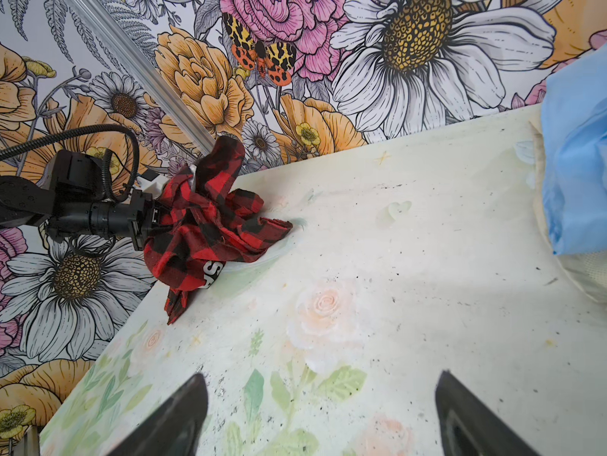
Measured from the camera, the surface at (474, 190) is 29.7 centimetres away.
A string stretched from the surface at (504, 344) to the surface at (474, 190) would measure 17.4 centimetres.
The camera sees the surface at (301, 340) at a depth of 30.6 centimetres.
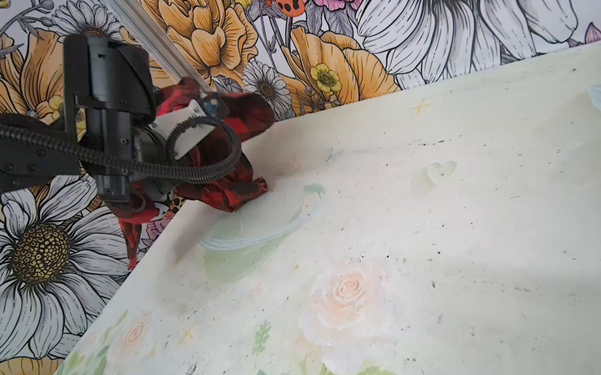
Measured from the camera, the surface at (213, 358) is 36.6 centimetres away.
A string stretched from the surface at (213, 358) to the surface at (33, 147) would measure 25.7 centimetres.
The camera sees the surface at (401, 163) at a depth of 38.5 centimetres.
